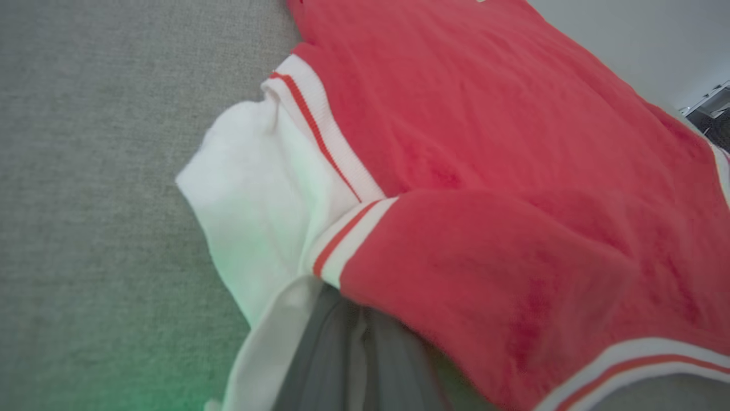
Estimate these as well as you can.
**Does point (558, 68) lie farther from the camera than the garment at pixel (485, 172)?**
Yes.

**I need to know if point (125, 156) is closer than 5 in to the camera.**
Yes.

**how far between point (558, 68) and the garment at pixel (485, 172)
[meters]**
0.155 m.

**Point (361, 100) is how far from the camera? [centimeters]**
12.7 cm.

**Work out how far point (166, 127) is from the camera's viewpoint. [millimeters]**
96 mm.

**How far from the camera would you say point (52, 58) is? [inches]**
3.8 in.

